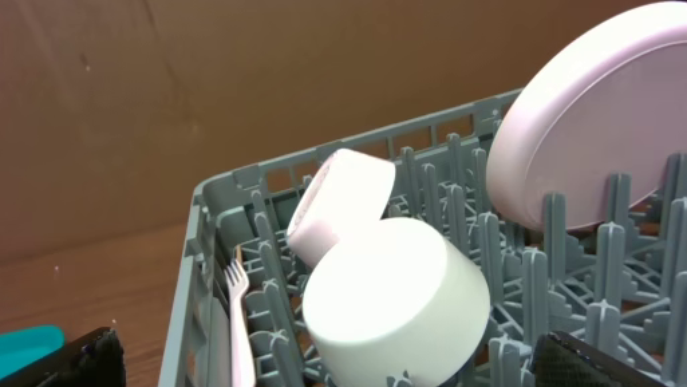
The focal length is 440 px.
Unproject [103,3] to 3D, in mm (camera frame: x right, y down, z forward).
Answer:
(-288, -228, 508)

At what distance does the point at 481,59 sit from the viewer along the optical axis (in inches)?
23.24

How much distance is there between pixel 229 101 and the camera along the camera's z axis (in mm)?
573

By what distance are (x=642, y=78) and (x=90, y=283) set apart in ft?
1.918

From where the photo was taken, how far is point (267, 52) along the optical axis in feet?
1.814

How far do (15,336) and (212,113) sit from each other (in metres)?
0.334

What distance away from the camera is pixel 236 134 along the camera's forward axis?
593 mm

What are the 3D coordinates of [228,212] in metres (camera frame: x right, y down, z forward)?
(-0.128, 0.021, 0.477)

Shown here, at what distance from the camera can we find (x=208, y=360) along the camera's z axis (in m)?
0.272

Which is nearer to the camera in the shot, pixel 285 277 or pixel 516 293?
pixel 516 293

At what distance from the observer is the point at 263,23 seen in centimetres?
53.8

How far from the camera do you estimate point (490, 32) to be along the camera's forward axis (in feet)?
1.894

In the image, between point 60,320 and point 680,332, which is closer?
point 680,332

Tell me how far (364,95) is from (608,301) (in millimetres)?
395

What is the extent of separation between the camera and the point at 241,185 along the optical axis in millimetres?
476

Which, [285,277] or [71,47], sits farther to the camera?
[71,47]

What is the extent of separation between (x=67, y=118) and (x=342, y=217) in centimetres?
44.5
